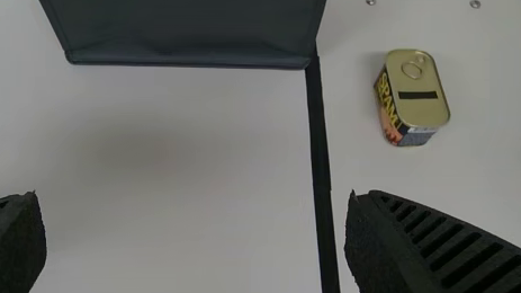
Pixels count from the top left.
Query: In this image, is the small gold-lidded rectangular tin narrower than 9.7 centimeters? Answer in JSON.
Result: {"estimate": true}
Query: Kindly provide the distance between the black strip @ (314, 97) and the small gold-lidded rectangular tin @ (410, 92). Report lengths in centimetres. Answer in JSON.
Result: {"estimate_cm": 10.4}
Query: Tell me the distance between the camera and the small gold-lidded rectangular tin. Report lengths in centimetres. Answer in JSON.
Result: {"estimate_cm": 46.6}
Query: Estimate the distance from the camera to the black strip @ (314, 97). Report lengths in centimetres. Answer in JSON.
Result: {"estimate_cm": 51.4}
